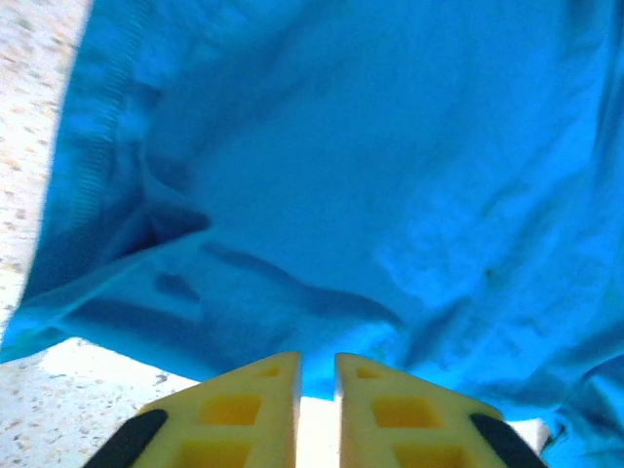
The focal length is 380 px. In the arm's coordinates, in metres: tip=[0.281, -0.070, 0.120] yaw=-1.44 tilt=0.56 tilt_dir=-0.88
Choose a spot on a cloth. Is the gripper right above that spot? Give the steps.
Cloth: pixel (341, 175)
Going straight down, the gripper lands at: (217, 269)
Error right in the image ≈ 0.070 m
Error up in the image ≈ 0.043 m
Image right, in the arm's axes = (cos(yaw), sin(yaw)) = (cos(-1.44), sin(-1.44)) = (0.130, -0.991)
Image up, in the arm's axes = (-sin(yaw), cos(yaw)) = (0.991, 0.130)
Move = error right × image right + error up × image up = 0.070 × (0.130, -0.991) + 0.043 × (0.991, 0.130) = (0.052, -0.064) m
New position = tip + move = (0.281, -0.070) + (0.052, -0.064) = (0.333, -0.134) m
Length of the move = √(0.052² + (-0.064)²) = 0.082 m
Lined up (within 0.02 m)? 0.082 ≥ 0.02, so no
